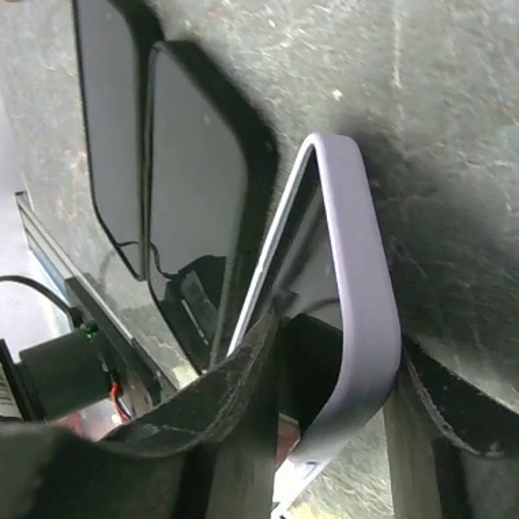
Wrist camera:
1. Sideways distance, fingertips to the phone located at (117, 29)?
Left: 8.9 cm
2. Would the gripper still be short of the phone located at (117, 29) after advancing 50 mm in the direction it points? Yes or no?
Yes
